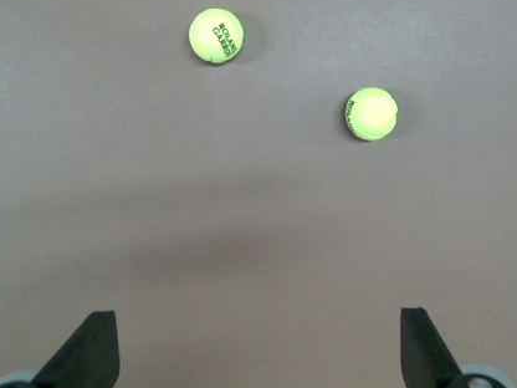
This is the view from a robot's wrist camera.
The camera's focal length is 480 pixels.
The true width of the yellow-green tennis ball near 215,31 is 3 inches.
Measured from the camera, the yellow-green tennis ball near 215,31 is 23 inches away.
